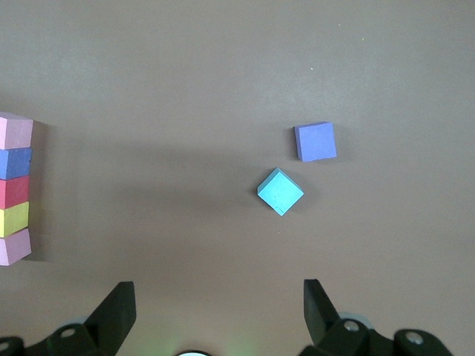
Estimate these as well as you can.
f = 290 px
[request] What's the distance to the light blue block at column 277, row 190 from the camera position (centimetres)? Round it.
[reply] Estimated at 52 cm.
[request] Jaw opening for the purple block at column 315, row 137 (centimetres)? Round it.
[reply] 6 cm or so.
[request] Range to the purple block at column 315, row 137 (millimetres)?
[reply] Maybe 497 mm.
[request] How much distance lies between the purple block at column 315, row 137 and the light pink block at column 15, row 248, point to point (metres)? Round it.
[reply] Somewhere around 0.65 m.
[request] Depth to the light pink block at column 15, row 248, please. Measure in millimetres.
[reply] Roughly 599 mm from the viewpoint.
